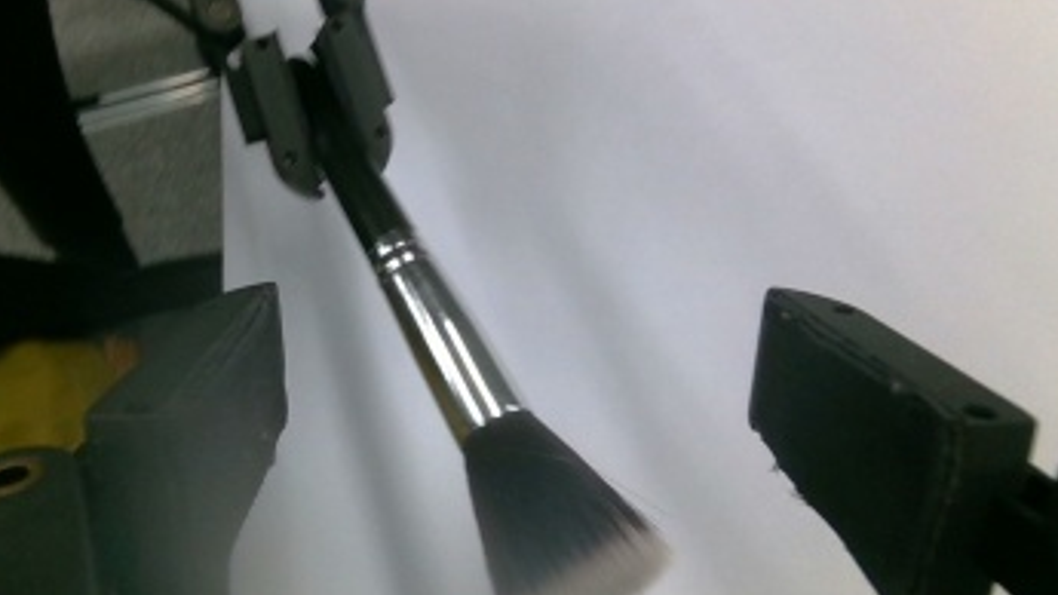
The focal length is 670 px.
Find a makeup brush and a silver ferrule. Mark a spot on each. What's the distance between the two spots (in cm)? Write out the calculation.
Makeup brush: pixel (575, 550), depth: about 9.2 cm
Silver ferrule: pixel (476, 397), depth: about 10.9 cm
Offset in the image plane: about 2.3 cm
Depth offset = 10.9 - 9.2 = 1.7 cm
Straight-line distance = sqrt(offset in the image plane^2 + depth offset^2) = sqrt(2.3^2 + 1.7^2) = 2.9 cm
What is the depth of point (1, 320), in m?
0.337
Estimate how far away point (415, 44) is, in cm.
31.6
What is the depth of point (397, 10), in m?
0.331
